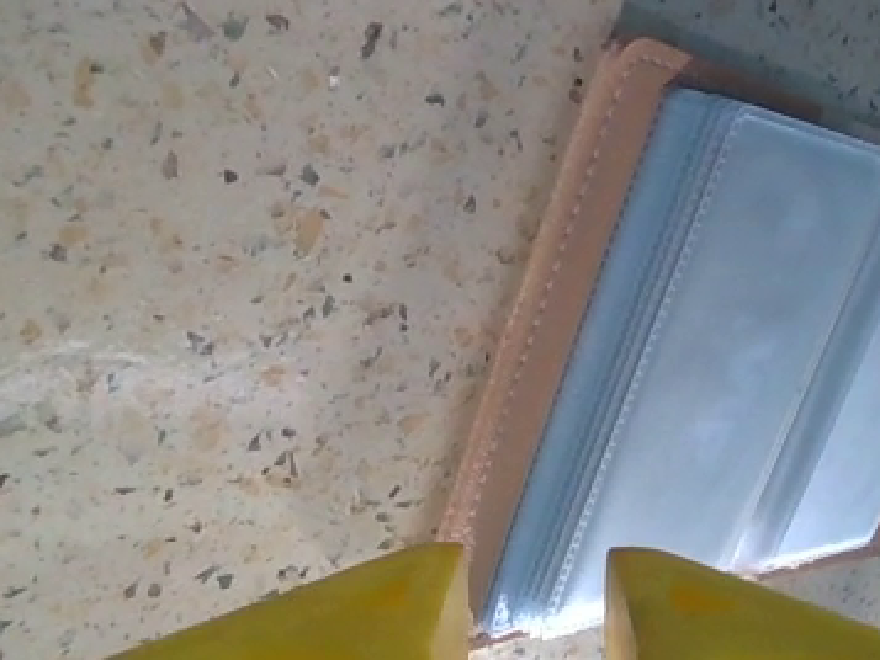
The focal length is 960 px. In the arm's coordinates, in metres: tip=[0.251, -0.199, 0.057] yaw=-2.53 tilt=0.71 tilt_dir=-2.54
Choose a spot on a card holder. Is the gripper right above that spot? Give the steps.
Card holder: pixel (745, 358)
Spot straight below the gripper: (298, 378)
Gap right in the picture ≈ 0.075 m
Gap up in the picture ≈ -0.021 m (measured parallel to the ground, though from here the point appears above the landing spot)
Picture right, in the arm's axes = (cos(yaw), sin(yaw)) = (cos(-2.53), sin(-2.53)) = (-0.819, -0.574)
Picture up, in the arm's axes = (-sin(yaw), cos(yaw)) = (0.574, -0.819)
Move = gap right × picture right + gap up × picture up = 0.075 × (-0.819, -0.574) + (-0.021) × (0.574, -0.819) = (-0.073, -0.026) m
New position = tip + move = (0.251, -0.199) + (-0.073, -0.026) = (0.178, -0.225) m
Distance to move = √((-0.073)² + (-0.026)²) = 0.077 m
Lined up (within 0.02 m)? 0.077 ≥ 0.02, so no
